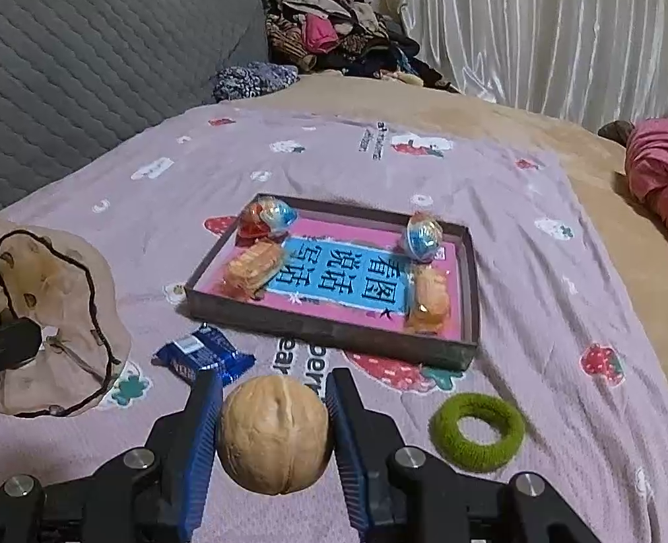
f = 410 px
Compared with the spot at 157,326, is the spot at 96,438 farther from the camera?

no

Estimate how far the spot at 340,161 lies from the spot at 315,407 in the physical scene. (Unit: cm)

67.8 cm

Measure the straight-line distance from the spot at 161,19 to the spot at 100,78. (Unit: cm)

33.5 cm

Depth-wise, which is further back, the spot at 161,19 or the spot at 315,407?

the spot at 161,19

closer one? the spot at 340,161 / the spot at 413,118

the spot at 340,161

